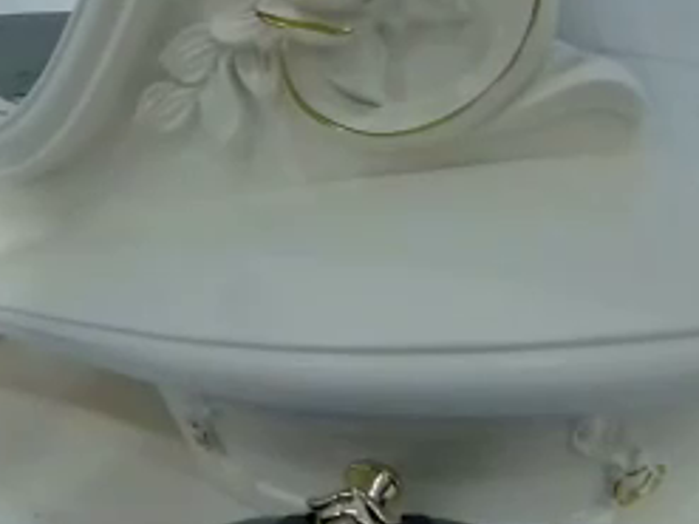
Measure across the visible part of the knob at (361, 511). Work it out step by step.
Actual size ≈ 2.3 cm
Edges: (312, 511), (400, 511)
Size in pixels = 400 - 312 = 88 px
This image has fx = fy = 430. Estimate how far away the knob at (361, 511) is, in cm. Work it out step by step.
Depth = focal length × actual size / size in pixels = 430 × 2.3 / 88 = 11.2 cm
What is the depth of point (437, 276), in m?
0.090
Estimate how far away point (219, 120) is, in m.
0.198
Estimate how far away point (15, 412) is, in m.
0.246
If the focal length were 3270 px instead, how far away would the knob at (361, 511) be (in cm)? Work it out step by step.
Depth = focal length × actual size / size in pixels = 3270 × 2.3 / 88 = 85.5 cm
